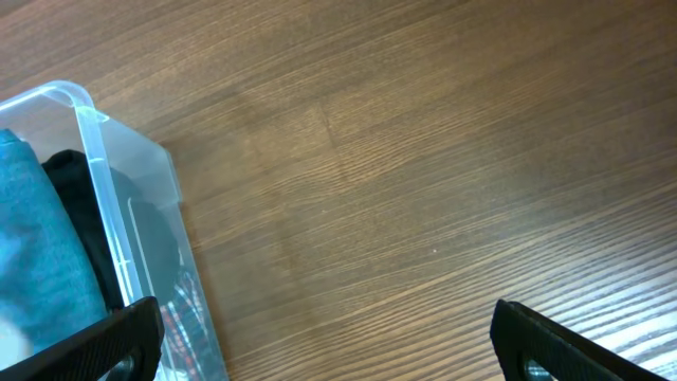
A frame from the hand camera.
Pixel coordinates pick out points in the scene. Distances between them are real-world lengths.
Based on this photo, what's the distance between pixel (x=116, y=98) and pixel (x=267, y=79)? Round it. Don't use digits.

nineteen centimetres

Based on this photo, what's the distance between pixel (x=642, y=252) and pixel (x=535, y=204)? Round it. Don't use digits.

eleven centimetres

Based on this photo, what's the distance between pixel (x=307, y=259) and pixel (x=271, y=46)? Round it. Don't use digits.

twenty-four centimetres

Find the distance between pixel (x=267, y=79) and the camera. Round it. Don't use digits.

thirty-nine centimetres

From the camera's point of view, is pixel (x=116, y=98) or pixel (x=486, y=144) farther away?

pixel (x=116, y=98)

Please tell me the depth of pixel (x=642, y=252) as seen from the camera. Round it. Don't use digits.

thirty-three centimetres

